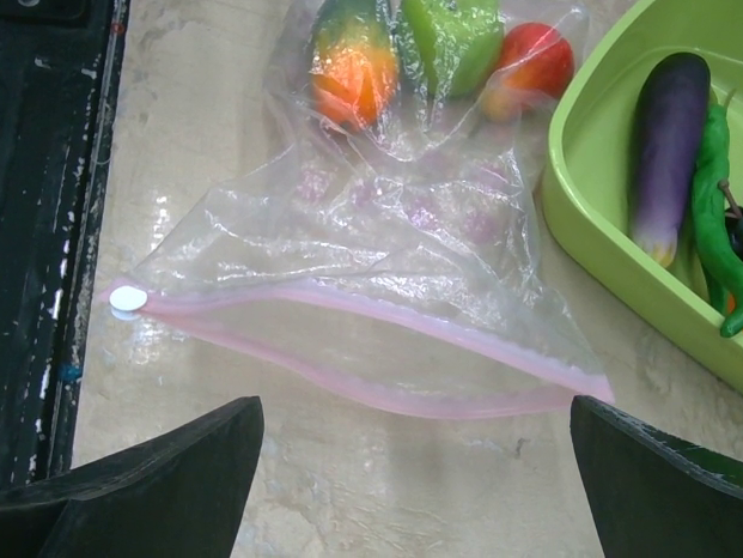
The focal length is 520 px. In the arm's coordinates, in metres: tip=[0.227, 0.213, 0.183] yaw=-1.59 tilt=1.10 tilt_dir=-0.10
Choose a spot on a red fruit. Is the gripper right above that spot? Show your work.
Red fruit: pixel (535, 67)
Going straight down, the gripper lands at: (366, 440)
Offset right in the picture ≈ 0.104 m
Offset up in the picture ≈ 0.244 m
Picture right, in the arm's axes = (cos(yaw), sin(yaw)) = (cos(-1.59), sin(-1.59)) = (-0.019, -1.000)
Picture up, in the arm's axes = (-sin(yaw), cos(yaw)) = (1.000, -0.019)
Move = offset right · picture right + offset up · picture up = 0.104 · (-0.019, -1.000) + 0.244 · (1.000, -0.019) = (0.242, -0.109) m
Goal = tip + move = (0.227, 0.213) + (0.242, -0.109) = (0.469, 0.104) m
Distance to move = √(0.242² + (-0.109)²) = 0.265 m
Lined up (within 0.02 m)? 0.265 ≥ 0.02, so no
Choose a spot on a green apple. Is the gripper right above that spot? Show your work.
Green apple: pixel (450, 30)
Going straight down, the gripper lands at: (366, 440)
Offset right in the picture ≈ 0.042 m
Offset up in the picture ≈ 0.257 m
Picture right, in the arm's axes = (cos(yaw), sin(yaw)) = (cos(-1.59), sin(-1.59)) = (-0.019, -1.000)
Picture up, in the arm's axes = (-sin(yaw), cos(yaw)) = (1.000, -0.019)
Move = offset right · picture right + offset up · picture up = 0.042 · (-0.019, -1.000) + 0.257 · (1.000, -0.019) = (0.256, -0.047) m
Goal = tip + move = (0.227, 0.213) + (0.256, -0.047) = (0.483, 0.166) m
Distance to move = √(0.256² + (-0.047)²) = 0.260 m
Lined up (within 0.02 m)? 0.260 ≥ 0.02, so no
